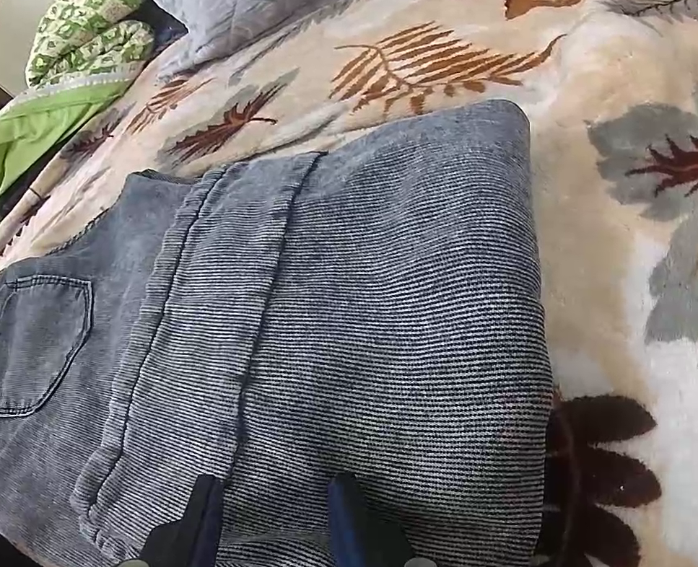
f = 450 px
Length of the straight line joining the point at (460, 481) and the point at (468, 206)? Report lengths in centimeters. The point at (460, 481) and the point at (468, 206) sit about 7.6 centimetres from each other.
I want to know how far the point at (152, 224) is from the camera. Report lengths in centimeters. The range from the camera to the point at (152, 224) is 25.1 centimetres.
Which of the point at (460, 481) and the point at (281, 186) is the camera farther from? Measured from the camera, the farther of the point at (460, 481) and the point at (281, 186) is the point at (281, 186).
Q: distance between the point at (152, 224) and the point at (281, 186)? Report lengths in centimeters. The actual distance between the point at (152, 224) and the point at (281, 186) is close to 12.1 centimetres.
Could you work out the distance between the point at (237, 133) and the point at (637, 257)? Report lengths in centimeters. distance from the point at (237, 133) to the point at (637, 257) is roughly 28.7 centimetres
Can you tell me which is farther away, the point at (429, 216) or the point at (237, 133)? Of the point at (429, 216) and the point at (237, 133), the one sitting further away is the point at (237, 133).
